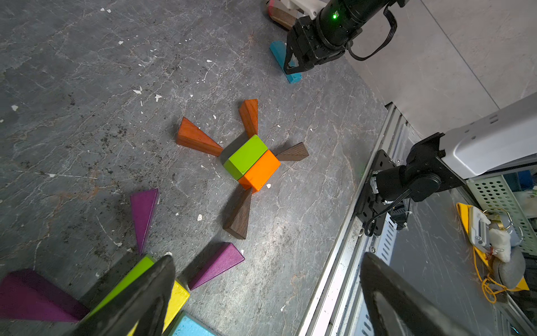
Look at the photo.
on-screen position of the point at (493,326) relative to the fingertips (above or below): below
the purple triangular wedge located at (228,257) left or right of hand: left
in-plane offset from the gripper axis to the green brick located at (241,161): 0.036 metres to the left, 0.030 metres down
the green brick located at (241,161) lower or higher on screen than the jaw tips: higher
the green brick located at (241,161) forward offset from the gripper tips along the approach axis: 0.169 metres
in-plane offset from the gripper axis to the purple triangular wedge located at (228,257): 0.045 metres to the left, 0.102 metres down
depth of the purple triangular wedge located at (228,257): 0.215 metres
